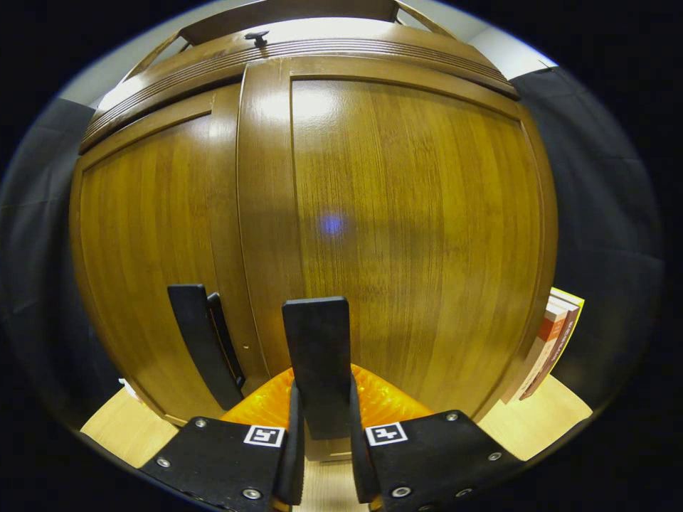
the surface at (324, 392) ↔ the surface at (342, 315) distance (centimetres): 5.6
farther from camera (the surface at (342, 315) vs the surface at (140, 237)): surface at (140, 237)
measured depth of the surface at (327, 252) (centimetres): 16.2
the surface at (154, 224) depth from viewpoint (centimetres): 14.4
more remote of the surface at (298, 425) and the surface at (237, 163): surface at (237, 163)
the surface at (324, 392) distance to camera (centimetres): 10.9
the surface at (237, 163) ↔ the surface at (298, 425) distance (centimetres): 18.6
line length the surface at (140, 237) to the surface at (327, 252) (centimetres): 16.9
